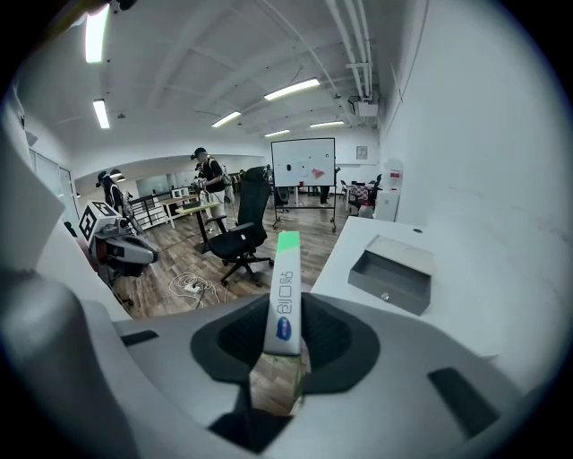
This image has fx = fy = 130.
The additional distance from the camera to the point at (199, 206), beyond the point at (196, 285), is 1.7 feet.
The additional distance from the camera to the point at (354, 145), beyond the point at (184, 305), is 11.5 feet.
The additional distance from the camera to the point at (324, 233), beyond the point at (387, 199), is 2.7 feet.
